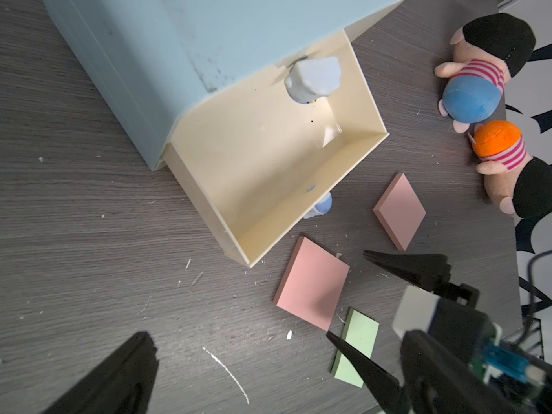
The light green sticky note located at (359, 331) lies roughly 291 mm from the fingertips.
